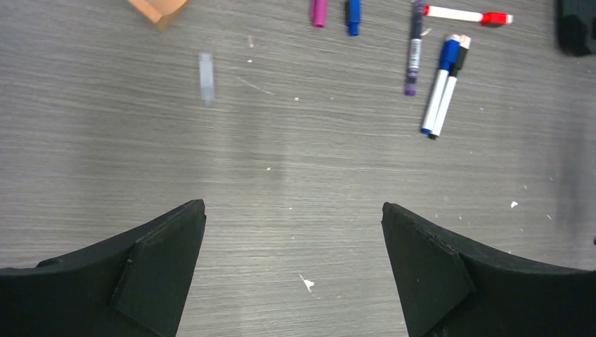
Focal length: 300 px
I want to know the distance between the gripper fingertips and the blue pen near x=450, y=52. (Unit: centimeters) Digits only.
28.0
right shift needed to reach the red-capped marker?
yes
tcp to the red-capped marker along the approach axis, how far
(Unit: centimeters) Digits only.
25.9
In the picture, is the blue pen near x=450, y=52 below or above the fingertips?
above
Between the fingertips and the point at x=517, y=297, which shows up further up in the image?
the fingertips
